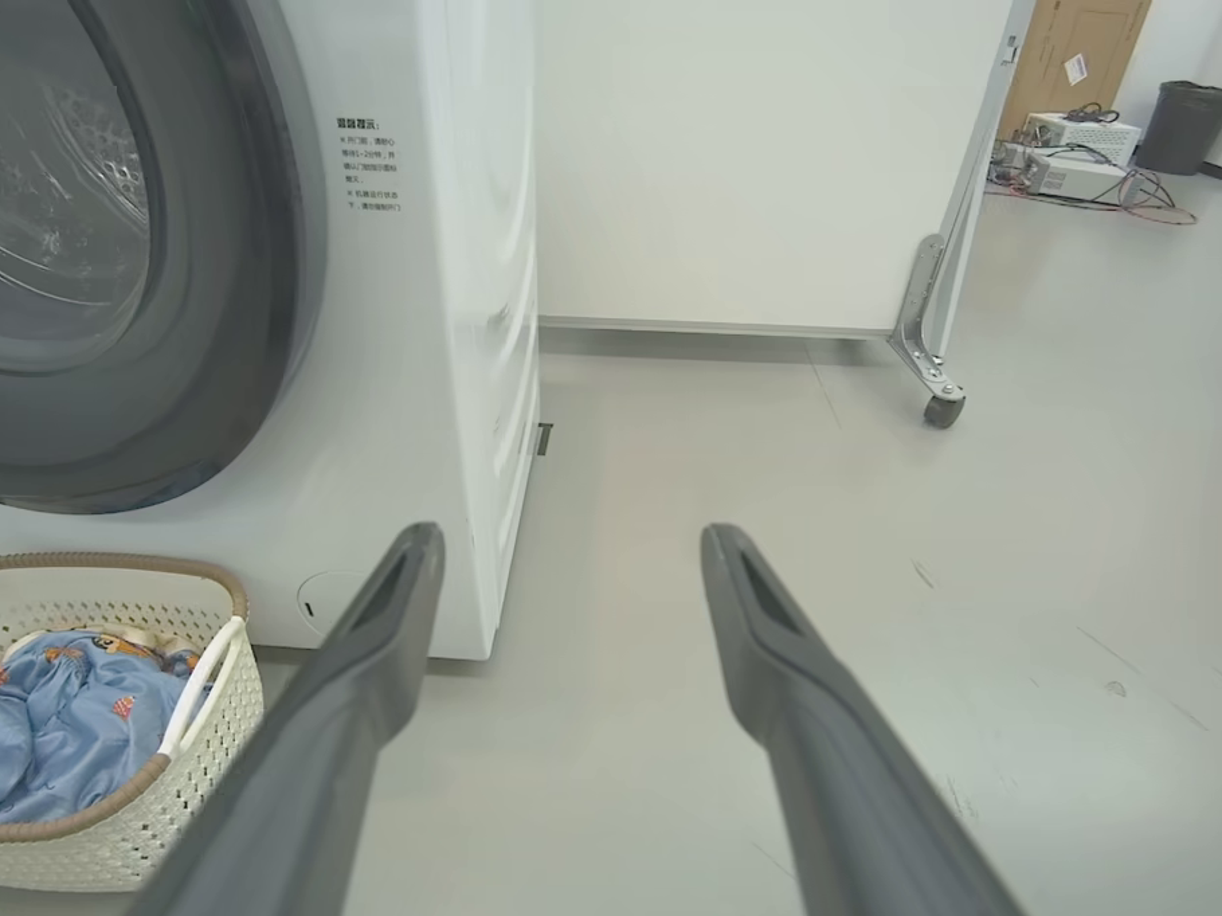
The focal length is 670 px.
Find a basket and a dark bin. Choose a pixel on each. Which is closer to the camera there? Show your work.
Basket: at (0, 599), depth ≈ 57.0 cm
Dark bin: at (1194, 109), depth ≈ 226.2 cm
Compare the depths: 57.0 < 226.2
Answer: basket
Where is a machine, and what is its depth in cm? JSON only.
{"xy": [113, 237], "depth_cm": 43.5}
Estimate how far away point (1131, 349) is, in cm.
119.7
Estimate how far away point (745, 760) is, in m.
0.581
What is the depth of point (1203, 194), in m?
2.147
